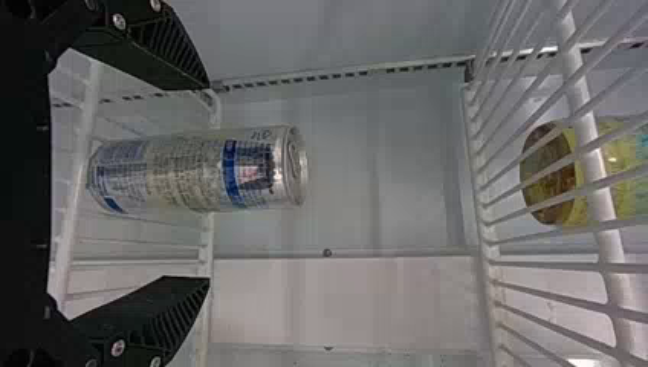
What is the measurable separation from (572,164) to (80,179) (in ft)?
0.910

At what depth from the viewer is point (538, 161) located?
7.86 inches

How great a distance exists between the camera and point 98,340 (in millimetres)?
97

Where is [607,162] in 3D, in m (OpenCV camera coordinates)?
(0.139, -0.010, 0.164)

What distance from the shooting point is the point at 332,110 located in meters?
0.384

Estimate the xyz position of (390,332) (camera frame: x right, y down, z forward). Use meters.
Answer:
(0.058, 0.142, 0.311)

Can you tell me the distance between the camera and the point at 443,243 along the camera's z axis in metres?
0.341

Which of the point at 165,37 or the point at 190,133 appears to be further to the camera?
the point at 190,133

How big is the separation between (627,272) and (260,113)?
35.3 cm

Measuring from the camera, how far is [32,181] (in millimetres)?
76

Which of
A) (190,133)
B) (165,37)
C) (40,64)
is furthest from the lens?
(190,133)

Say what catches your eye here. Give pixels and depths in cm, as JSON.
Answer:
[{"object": "can", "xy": [191, 173], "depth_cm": 19.6}]

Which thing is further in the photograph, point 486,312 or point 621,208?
point 486,312

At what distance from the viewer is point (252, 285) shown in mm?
343

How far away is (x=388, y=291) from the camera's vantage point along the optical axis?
31.9 cm

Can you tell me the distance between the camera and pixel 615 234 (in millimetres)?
136

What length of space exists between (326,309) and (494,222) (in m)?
0.175

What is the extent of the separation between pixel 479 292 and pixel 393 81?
0.228 metres
